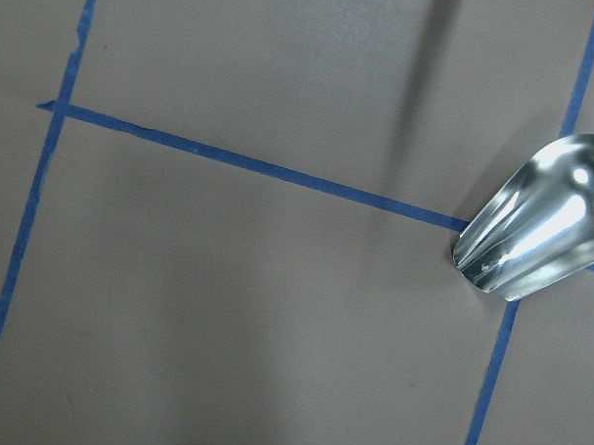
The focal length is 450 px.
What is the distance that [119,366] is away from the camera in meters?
0.38

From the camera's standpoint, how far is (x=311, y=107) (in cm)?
36.9

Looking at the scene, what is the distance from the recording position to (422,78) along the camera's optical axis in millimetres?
369

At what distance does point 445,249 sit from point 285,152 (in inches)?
6.12

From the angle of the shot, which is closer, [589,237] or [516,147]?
[589,237]

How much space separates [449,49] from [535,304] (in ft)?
0.73

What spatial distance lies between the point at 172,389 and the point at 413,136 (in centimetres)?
28.8

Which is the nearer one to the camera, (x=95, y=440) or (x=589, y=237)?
(x=589, y=237)

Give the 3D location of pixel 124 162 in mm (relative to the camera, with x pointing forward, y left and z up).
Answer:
(369, 140, 49)

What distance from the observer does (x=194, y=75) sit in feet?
1.21

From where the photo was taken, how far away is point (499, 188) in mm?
373

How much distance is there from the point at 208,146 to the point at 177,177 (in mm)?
36

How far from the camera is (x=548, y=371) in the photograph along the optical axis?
1.238ft

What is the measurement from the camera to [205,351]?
37.5 centimetres

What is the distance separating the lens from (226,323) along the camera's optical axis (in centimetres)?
37.4

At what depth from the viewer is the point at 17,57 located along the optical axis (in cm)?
36.6

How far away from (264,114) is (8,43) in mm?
214

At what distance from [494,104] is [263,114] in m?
0.19

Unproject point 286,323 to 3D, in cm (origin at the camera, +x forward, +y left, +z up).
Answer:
(37.5, 0.9, -8.3)

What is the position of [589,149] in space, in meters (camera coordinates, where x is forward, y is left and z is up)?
(0.335, -0.219, 0.055)
